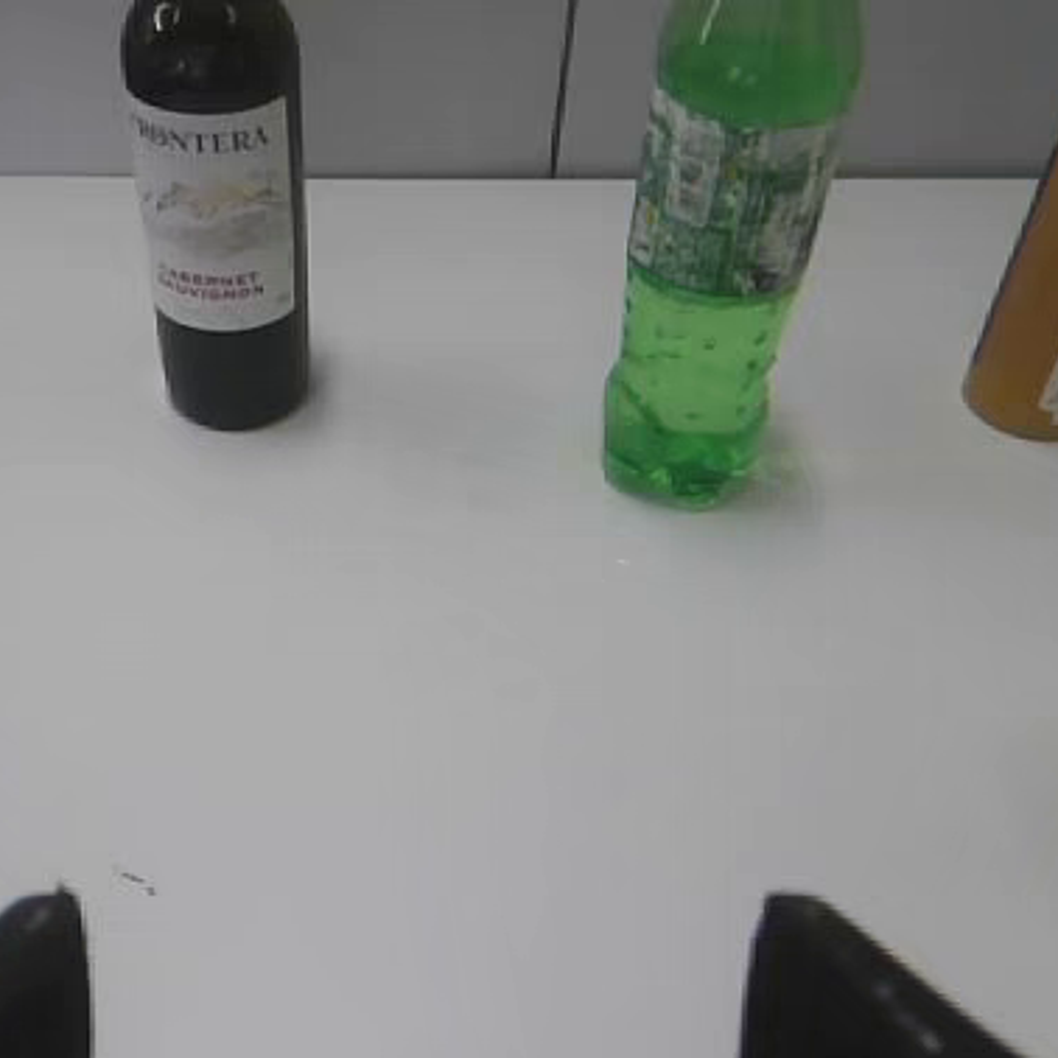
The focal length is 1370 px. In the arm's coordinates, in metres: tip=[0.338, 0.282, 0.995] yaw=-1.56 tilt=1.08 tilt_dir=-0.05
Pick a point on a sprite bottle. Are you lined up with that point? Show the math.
Sprite bottle: pixel (759, 76)
Where the gripper would land if lowered straight down: below the image
Error right in the image: about 0.113 m
Error up in the image: about 0.333 m
Image right, in the arm's axes = (cos(yaw), sin(yaw)) = (cos(-1.56), sin(-1.56)) = (0.011, -1.000)
Image up, in the arm's axes = (-sin(yaw), cos(yaw)) = (1.000, 0.011)
Move = error right * image right + error up * image up = 0.113 * (0.011, -1.000) + 0.333 * (1.000, 0.011) = (0.334, -0.109) m
Goal = tip + move = (0.338, 0.282) + (0.334, -0.109) = (0.672, 0.173) m
Distance to move = sqrt(0.334^2 + (-0.109)^2) = 0.351 m
Lined up (within 0.02 m)? 0.351 >= 0.02, so no
